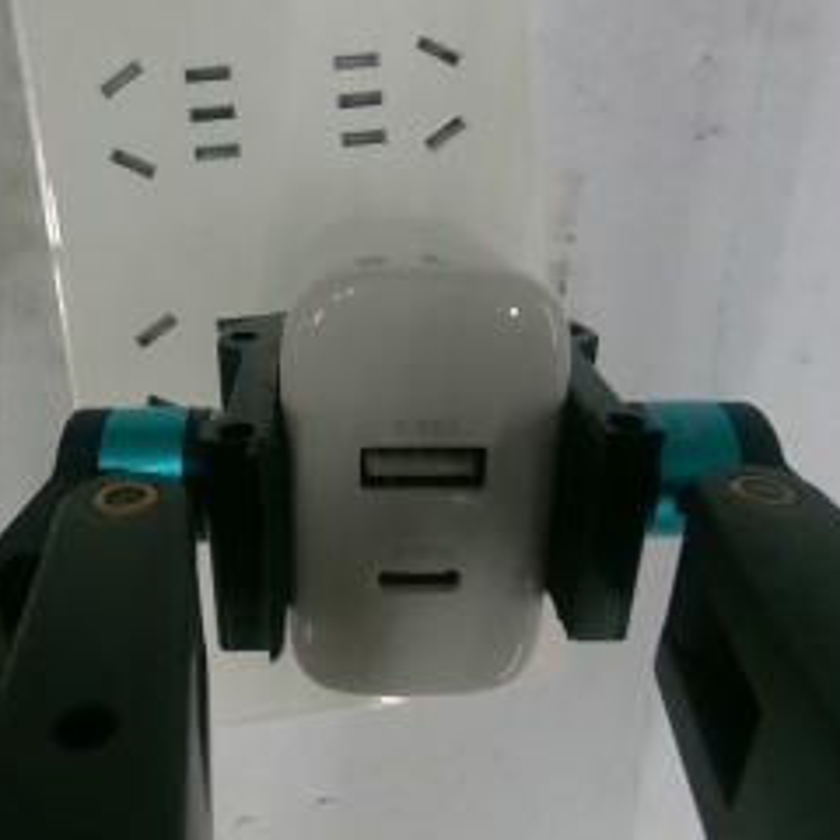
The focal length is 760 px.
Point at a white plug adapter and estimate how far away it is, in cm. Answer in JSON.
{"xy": [425, 369], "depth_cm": 8.7}
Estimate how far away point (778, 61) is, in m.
0.165
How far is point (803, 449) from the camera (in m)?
0.179
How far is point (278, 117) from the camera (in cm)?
12.9
